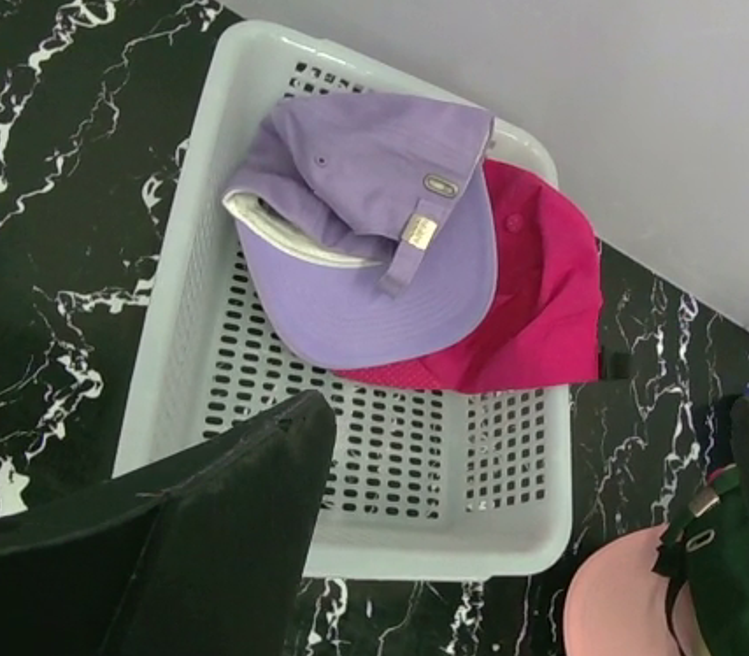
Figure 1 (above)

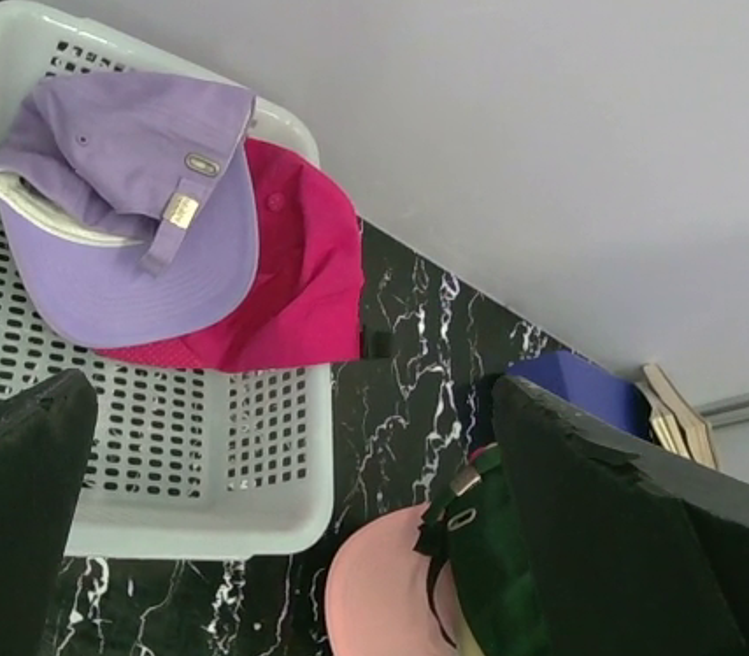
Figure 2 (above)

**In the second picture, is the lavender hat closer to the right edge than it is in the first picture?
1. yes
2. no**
2

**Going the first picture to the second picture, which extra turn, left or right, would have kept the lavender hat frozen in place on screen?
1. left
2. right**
1

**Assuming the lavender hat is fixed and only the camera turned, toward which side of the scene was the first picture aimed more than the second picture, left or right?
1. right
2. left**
2

